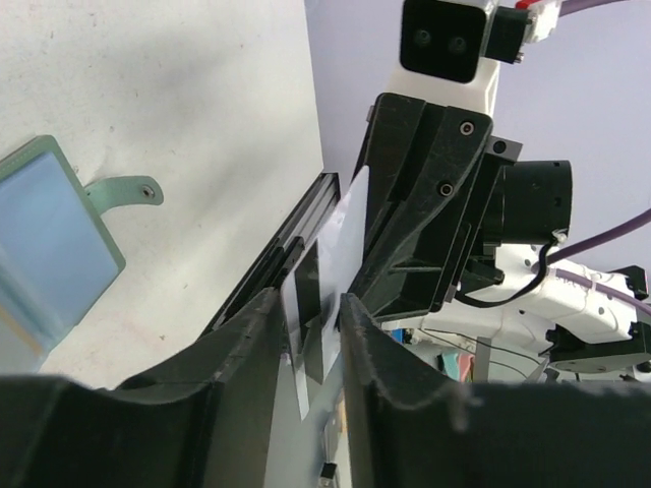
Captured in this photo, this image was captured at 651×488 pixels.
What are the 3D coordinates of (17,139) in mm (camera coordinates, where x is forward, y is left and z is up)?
(239, 169, 57)

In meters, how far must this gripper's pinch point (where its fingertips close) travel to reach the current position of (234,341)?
0.055

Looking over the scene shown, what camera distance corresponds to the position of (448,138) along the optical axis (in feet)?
0.666

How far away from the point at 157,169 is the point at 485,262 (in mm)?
272

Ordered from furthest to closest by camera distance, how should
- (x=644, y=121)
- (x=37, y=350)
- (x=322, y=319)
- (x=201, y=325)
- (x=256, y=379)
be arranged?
(x=644, y=121) → (x=201, y=325) → (x=37, y=350) → (x=322, y=319) → (x=256, y=379)

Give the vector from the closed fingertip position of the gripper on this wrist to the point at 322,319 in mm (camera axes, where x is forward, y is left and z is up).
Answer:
(9, -5, -8)

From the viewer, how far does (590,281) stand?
0.415 meters

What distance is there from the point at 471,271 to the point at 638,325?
0.212 meters

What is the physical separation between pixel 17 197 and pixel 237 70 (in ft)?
0.938

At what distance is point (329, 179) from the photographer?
30.68 inches

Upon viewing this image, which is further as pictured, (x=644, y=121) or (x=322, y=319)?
(x=644, y=121)

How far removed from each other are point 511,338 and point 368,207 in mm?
373

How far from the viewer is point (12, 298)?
0.237 m

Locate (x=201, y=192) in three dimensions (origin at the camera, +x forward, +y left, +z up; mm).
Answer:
(412, 116, 48)

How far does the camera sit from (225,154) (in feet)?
1.471

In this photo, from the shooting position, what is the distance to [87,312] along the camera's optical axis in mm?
291

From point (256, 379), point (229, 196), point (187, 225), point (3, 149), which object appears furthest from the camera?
point (229, 196)

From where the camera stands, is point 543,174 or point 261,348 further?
point 543,174

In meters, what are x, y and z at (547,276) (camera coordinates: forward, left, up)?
(0.386, -0.196, -0.028)

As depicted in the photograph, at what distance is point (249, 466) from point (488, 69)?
0.208 meters

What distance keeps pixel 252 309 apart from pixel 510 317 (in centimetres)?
43.3

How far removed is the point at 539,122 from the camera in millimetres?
657

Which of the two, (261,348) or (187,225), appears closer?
(261,348)

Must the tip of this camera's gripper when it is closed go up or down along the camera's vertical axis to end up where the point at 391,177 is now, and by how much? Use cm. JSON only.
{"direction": "up", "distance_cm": 4.9}

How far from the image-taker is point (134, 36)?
0.318 m

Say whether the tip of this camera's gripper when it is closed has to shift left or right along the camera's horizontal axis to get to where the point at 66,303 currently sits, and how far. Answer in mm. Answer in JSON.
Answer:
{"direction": "left", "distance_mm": 155}

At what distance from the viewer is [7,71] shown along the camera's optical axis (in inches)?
9.11
